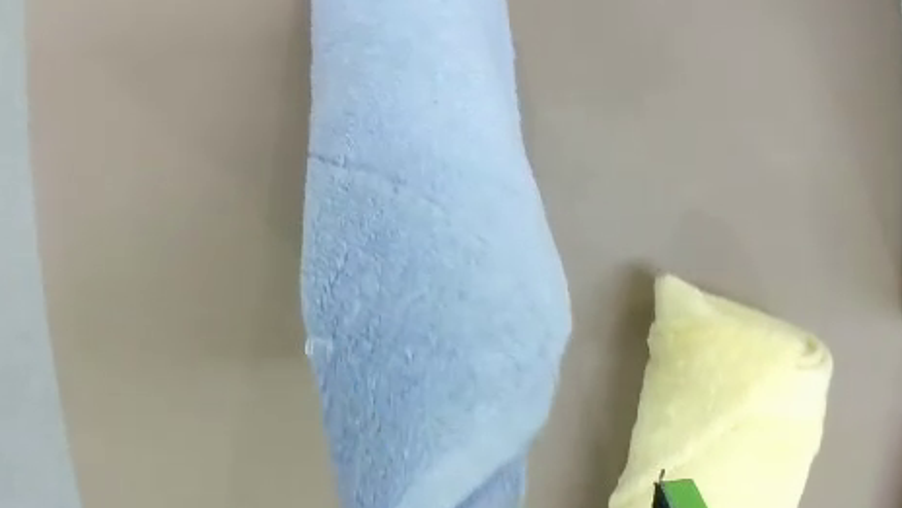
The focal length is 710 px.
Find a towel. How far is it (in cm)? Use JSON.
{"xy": [434, 283], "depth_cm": 15.1}
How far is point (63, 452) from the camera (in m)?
1.26
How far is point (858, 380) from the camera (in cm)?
30.7
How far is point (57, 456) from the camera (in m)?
1.26
